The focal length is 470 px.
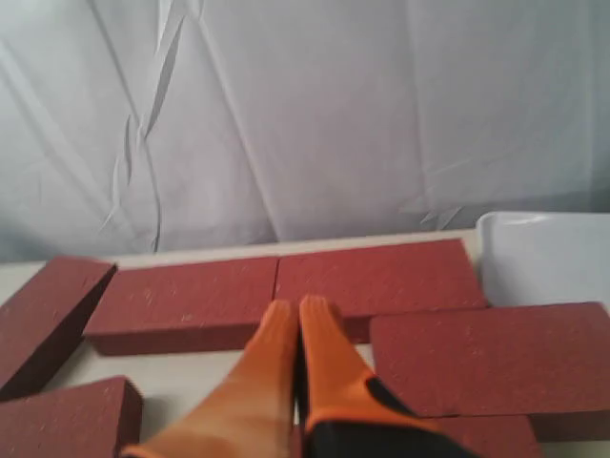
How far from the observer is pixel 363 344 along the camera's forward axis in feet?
1.79

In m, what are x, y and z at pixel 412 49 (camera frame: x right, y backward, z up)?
(0.129, -0.559, 0.188)

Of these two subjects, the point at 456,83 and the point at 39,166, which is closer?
the point at 456,83

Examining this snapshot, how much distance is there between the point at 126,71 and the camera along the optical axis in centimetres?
61.5

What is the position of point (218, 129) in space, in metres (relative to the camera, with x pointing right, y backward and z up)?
(-0.118, -0.653, 0.110)

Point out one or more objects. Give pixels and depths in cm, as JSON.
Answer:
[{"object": "white tray", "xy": [544, 258], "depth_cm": 60.7}]

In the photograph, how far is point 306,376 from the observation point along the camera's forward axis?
94mm

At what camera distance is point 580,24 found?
0.53m

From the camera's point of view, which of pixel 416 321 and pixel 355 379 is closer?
pixel 355 379

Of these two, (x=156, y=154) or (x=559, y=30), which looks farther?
(x=156, y=154)

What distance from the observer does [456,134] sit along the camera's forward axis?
24.41 inches

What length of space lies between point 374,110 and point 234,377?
1.847ft

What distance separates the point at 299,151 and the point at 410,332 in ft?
0.96

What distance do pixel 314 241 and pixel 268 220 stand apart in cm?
8.0

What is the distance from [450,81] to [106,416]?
1.755ft

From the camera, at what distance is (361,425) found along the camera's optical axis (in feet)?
0.22

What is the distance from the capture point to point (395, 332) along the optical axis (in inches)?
19.41

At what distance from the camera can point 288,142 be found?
2.145ft
